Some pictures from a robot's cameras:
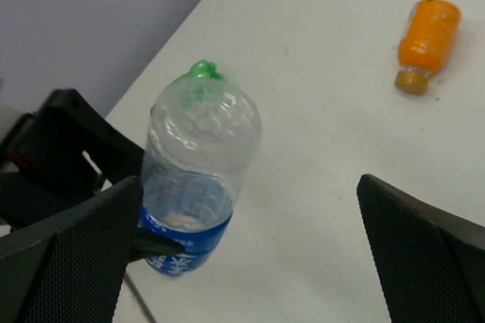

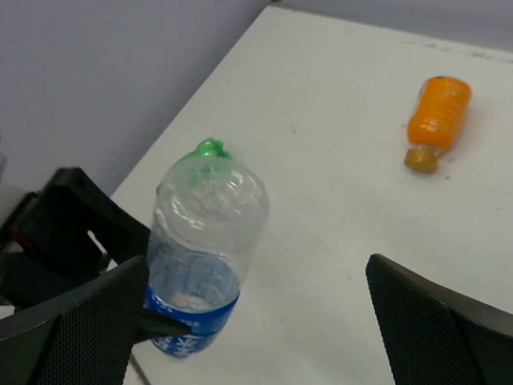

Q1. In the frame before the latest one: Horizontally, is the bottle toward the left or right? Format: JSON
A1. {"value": "right"}

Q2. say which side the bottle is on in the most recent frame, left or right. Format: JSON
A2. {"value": "right"}

